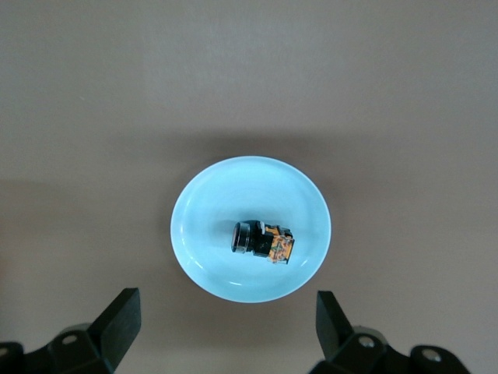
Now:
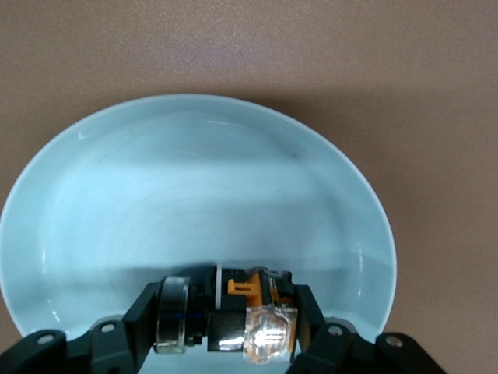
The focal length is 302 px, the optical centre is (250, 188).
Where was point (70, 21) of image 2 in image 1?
[212, 125]
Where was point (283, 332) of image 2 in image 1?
[285, 248]
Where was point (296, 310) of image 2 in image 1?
[292, 239]
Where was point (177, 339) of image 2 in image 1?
[244, 246]
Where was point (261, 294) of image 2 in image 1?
[278, 233]
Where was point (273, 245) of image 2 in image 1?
[281, 215]
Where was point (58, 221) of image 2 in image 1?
[194, 200]
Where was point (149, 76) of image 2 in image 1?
[238, 145]
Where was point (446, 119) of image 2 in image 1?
[352, 166]
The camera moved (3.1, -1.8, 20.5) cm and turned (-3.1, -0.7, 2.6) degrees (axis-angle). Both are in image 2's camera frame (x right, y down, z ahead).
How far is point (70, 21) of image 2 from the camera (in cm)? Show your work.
Same point in image 1: (212, 125)
Lens distortion: small
Corrected for the turn = (212, 125) rotated by (3.1, 0.7, -2.6) degrees = (212, 110)
Shift in x = 212 - 70 = 142 px
Pixels from centre = 212 - 250 = -38 px
Depth = (focal length × move right - pixels from centre × move ahead) / shift = (302 × 3.1 - (-38) × 20.5) / 142 = (936.2 - (-779)) / 142 = 1715.2 / 142 = 12.1 cm
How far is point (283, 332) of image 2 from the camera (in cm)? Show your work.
Same point in image 1: (285, 248)
Lens distortion: small
Corrected for the turn = (285, 248) rotated by (3.1, 0.7, -2.6) degrees = (291, 230)
Shift in y = 230 - 332 = -102 px
Pixels from centre = 230 - 188 = 42 px
Depth = (focal length × move down - pixels from centre × move ahead) / shift = (302 × (-1.8) - 42 × 20.5) / (-102) = (-543.6 - 861) / (-102) = -1404.6 / (-102) = 13.8 cm
